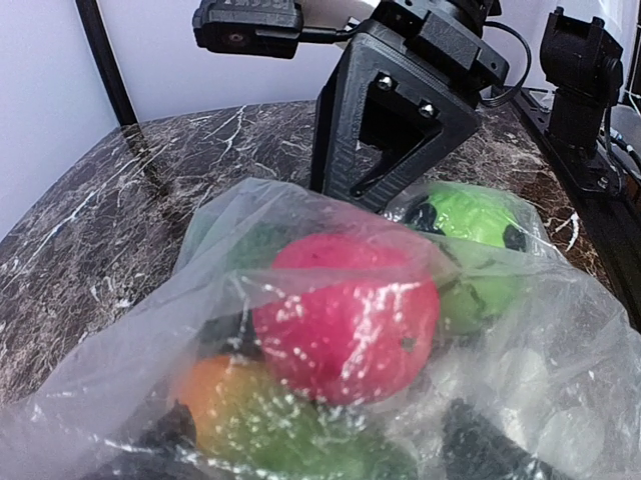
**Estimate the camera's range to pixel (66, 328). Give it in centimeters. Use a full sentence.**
The camera sees pixel (66, 328) at a depth of 23.2 centimeters.

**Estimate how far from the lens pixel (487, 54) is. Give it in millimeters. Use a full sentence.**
From the viewpoint of this photo, pixel (487, 54) is 119 millimeters away.

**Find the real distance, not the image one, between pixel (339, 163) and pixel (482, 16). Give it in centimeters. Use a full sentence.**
The distance from pixel (339, 163) to pixel (482, 16) is 12.7 centimeters.

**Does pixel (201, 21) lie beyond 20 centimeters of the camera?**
No.

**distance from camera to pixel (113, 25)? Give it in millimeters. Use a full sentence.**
Along the camera's viewing axis, pixel (113, 25) is 514 millimeters out.

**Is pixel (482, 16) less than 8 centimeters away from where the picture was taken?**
No.

